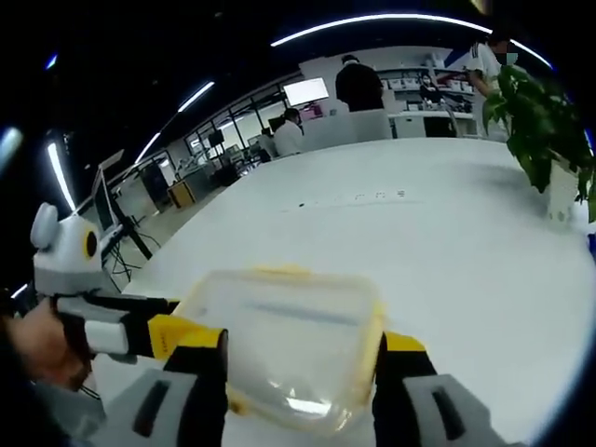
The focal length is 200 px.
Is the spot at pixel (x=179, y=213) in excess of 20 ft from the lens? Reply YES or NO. NO.
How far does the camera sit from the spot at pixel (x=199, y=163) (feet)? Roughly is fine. Close to 15 ft.
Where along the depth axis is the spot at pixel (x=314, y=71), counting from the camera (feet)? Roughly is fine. Maybe 11 ft.
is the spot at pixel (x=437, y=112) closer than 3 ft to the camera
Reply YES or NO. NO.
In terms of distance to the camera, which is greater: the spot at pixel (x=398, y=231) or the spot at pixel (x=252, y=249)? The spot at pixel (x=252, y=249) is the more distant one.
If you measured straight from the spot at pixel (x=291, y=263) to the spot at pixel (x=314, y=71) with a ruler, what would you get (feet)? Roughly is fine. Straight line: 17 ft.
